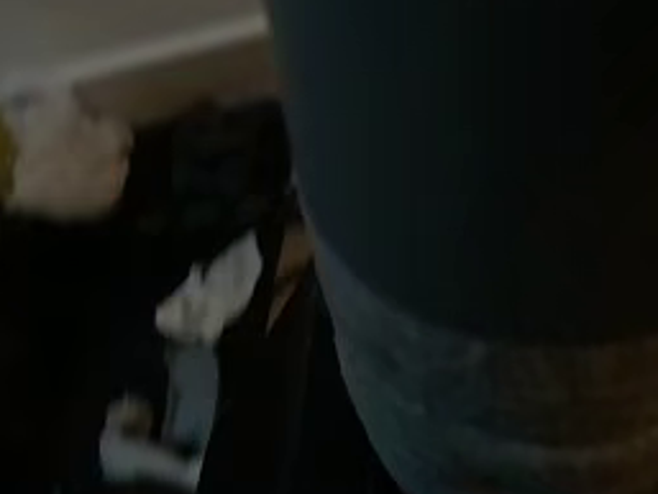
Weighing pixel (395, 449) against pixel (513, 21) for camera distance, the nearer is pixel (513, 21).
From the viewpoint of this photo, pixel (124, 152) is 38 inches away.
The real-world distance between pixel (14, 198) and pixel (124, 152) is approximately 4 inches.
